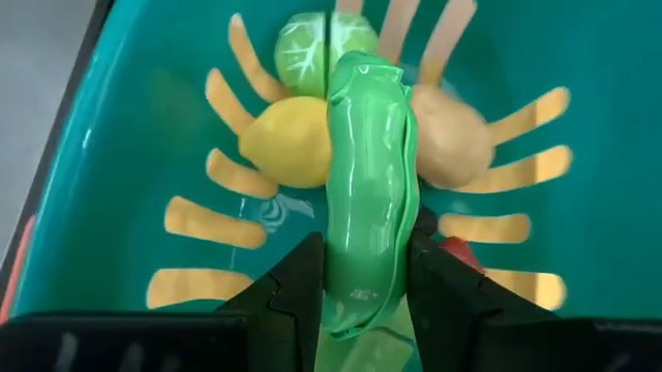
Query: If the camera panned left, would the teal basket seen at (114, 253)'s distance from the centre of the view grow?
Result: No
Query: Suppose the image is cut down the middle and the two halves trade places. Would the part of the teal basket seen at (114, 253) then sit in the left-hand half?
Result: No
